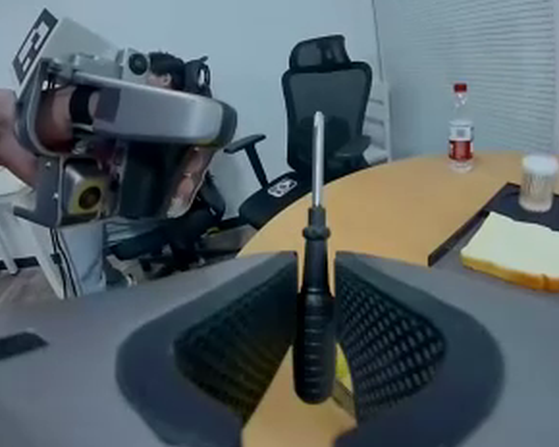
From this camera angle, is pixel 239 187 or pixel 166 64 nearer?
pixel 166 64

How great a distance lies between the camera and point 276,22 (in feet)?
4.725

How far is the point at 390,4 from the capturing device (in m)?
1.160

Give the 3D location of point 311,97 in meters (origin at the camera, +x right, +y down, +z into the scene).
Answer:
(0.157, -0.640, 1.391)

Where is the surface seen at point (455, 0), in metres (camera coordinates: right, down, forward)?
(0.702, -0.830, 0.775)

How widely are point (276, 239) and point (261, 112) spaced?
131.3 cm

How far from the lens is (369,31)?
141.4 cm

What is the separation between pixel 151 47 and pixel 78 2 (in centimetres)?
54.8

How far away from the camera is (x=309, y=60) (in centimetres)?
132.2

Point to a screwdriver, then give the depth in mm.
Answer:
(311, 301), 122 mm

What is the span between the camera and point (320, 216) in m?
0.122

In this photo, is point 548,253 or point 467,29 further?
point 467,29

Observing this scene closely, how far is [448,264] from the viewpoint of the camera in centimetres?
34.9

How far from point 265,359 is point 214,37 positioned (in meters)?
1.765

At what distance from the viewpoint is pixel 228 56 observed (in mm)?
1507

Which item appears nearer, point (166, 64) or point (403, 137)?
point (166, 64)

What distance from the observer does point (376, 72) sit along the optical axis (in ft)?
5.013

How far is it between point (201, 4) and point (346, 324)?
181.8cm
